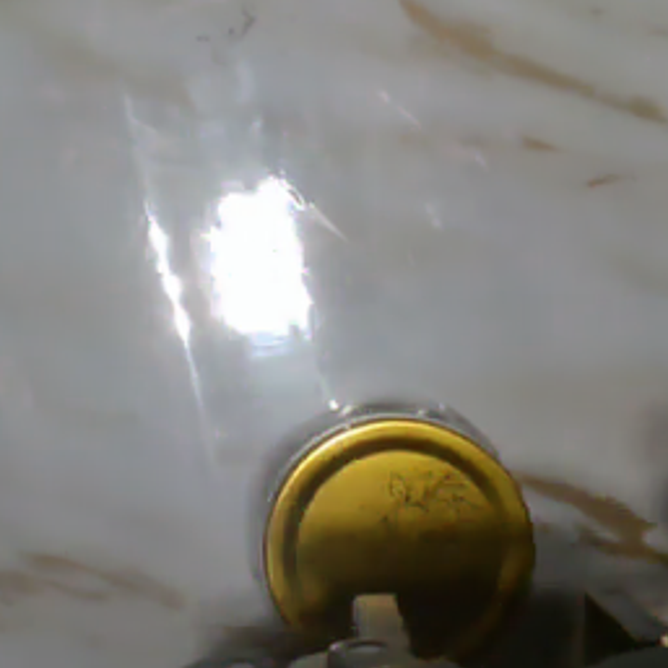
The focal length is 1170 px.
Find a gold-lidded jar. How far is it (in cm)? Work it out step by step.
Pixel: (391, 492)
Edge pixels: (264, 523), (531, 535)
Apparent size = sqrt((531 - 264)**2 + (535 - 523)**2) = 267 px
Actual size ~ 7.0 cm
Depth = focal length * actual size / apparent size = 1170 * 7.0 / 267 = 30.7 cm
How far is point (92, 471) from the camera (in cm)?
39.1
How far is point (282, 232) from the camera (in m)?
0.39
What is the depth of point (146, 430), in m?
0.39
